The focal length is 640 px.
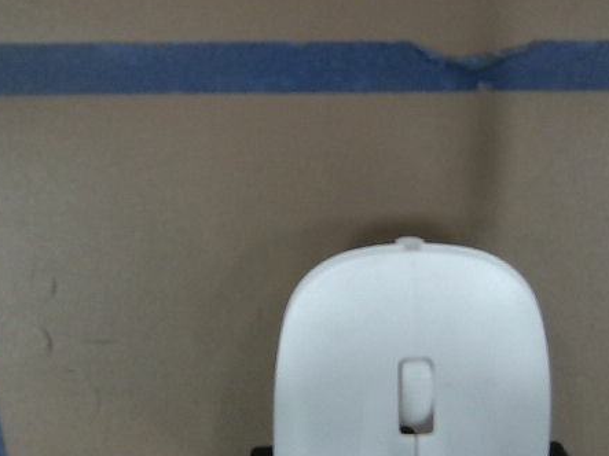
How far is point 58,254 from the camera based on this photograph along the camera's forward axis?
14.6 cm

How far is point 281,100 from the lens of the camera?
0.133m

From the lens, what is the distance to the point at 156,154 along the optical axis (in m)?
0.138

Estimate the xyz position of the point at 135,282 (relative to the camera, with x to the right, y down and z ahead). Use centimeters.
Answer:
(-3.8, 1.2, 14.7)

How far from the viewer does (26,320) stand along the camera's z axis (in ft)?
0.497

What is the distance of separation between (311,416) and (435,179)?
0.186ft

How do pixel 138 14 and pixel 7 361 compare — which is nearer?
pixel 138 14

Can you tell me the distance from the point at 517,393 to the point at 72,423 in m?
0.106

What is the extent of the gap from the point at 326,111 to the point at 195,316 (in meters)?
0.056

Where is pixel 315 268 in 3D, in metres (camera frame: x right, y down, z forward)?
(0.002, 0.008, 0.133)

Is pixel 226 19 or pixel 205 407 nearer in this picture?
pixel 226 19

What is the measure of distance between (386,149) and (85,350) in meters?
0.084

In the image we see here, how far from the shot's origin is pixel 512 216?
13.9cm

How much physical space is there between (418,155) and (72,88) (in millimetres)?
72

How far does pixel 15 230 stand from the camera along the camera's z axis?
145 mm

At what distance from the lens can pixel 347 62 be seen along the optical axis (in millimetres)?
130

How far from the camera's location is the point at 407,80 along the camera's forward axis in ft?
0.428

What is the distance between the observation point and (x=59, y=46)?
5.18 inches

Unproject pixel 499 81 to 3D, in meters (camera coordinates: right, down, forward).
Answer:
(0.040, -0.030, 0.130)

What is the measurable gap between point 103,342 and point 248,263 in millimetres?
40
